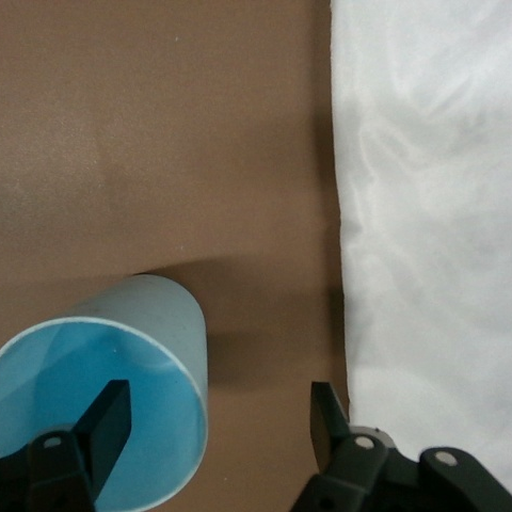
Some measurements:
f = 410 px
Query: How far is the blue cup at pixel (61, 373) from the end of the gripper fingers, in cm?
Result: 7.3cm
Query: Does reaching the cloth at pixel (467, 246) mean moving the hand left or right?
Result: right
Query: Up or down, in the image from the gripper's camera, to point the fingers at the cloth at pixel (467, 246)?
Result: up
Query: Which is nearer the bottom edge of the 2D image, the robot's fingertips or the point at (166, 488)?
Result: the point at (166, 488)
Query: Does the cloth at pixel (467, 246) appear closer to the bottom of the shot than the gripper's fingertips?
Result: no
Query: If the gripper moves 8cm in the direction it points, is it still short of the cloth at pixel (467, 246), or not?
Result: no
